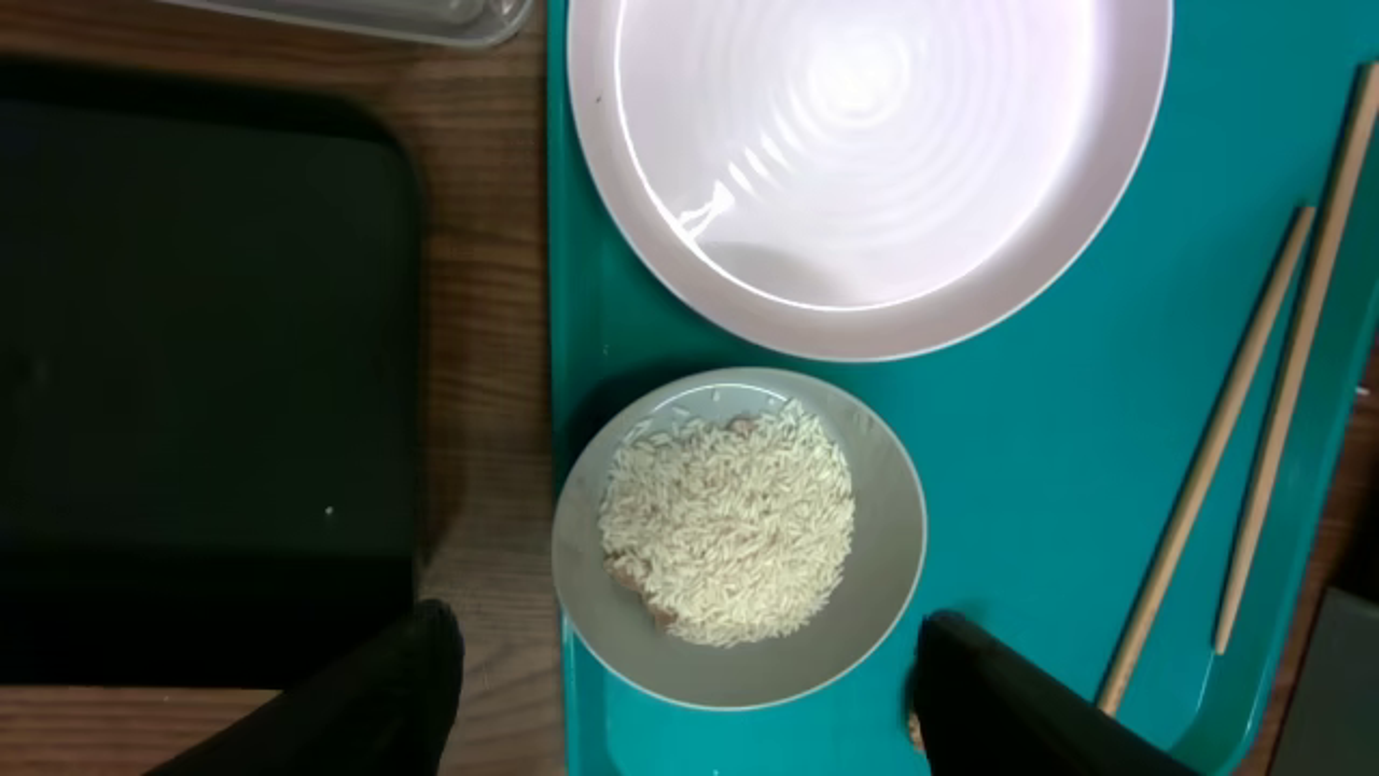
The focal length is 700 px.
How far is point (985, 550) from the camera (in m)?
0.286
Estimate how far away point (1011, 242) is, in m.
0.244
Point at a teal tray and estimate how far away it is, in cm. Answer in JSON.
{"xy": [1046, 417], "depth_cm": 27.2}
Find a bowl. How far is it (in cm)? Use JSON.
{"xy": [865, 154], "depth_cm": 23.5}
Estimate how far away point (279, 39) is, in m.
0.215
